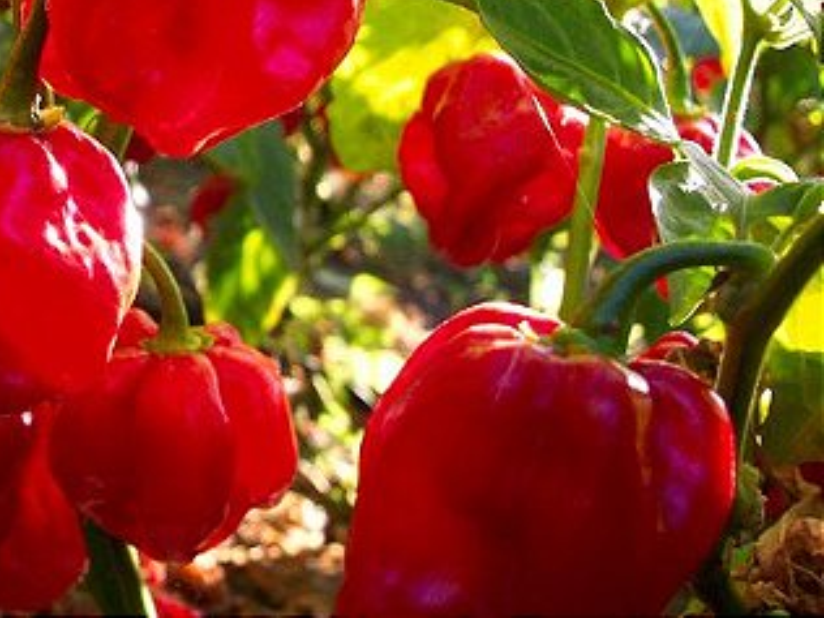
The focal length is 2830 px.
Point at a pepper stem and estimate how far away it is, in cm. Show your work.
Location: (653, 269)
Endpoints: (569, 322), (757, 243)
Size in the image = sqrt((757 - 569)**2 + (322 - 243)**2) = 204 px
Real size ~ 2.8 cm
Depth = focal length * real size / size in the image = 2830 * 2.8 / 204 = 38.8 cm
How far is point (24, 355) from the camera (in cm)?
38.7
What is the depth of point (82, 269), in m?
0.387
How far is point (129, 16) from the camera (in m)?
0.389
